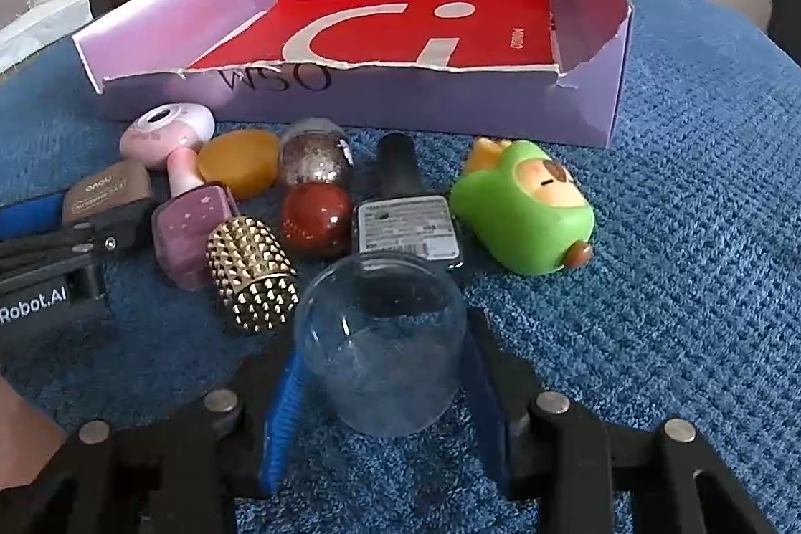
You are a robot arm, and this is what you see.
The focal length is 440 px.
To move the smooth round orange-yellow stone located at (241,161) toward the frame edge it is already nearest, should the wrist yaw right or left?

right

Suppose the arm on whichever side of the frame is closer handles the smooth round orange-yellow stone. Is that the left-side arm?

yes

